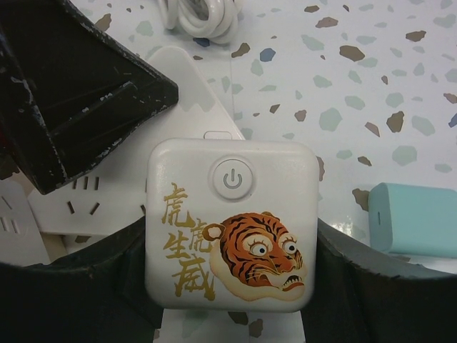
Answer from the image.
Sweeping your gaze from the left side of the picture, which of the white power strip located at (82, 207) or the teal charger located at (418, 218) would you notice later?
The teal charger
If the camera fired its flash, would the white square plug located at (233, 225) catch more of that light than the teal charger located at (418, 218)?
Yes
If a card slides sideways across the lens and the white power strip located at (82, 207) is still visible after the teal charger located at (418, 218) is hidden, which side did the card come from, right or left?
Right
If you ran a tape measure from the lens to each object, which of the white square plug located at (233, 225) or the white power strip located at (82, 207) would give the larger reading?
The white power strip
